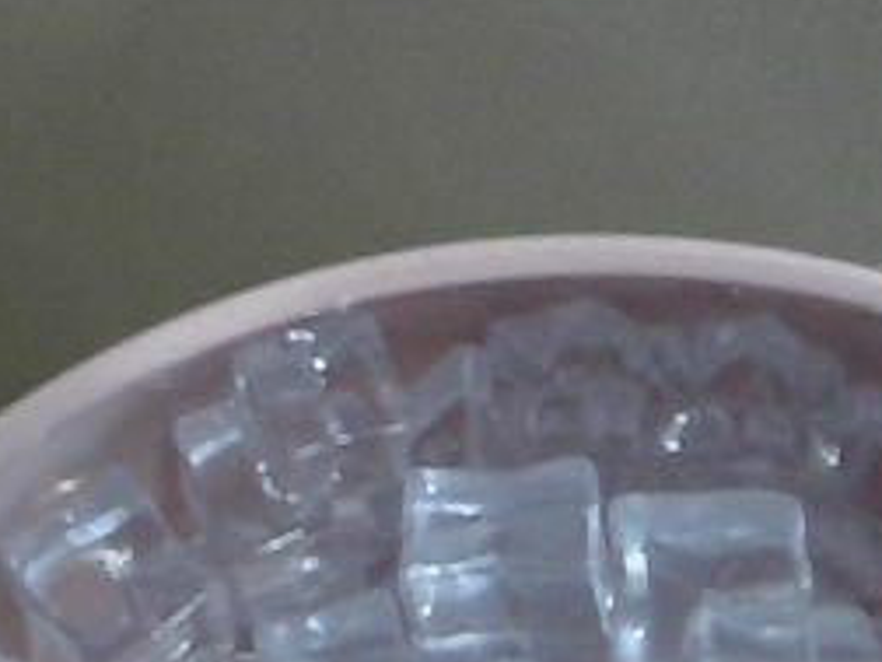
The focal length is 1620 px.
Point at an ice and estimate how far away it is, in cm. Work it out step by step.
Pixel: (498, 548)
Edges: (400, 583), (599, 573)
Size in pixels = sqrt((599 - 400)^2 + (583 - 573)^2) = 199 px
True size ≈ 2.4 cm
Depth = focal length * true size / size in pixels = 1620 * 2.4 / 199 = 19.5 cm
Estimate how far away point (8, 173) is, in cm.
25.2
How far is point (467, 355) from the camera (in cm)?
20.8
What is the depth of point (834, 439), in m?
0.197
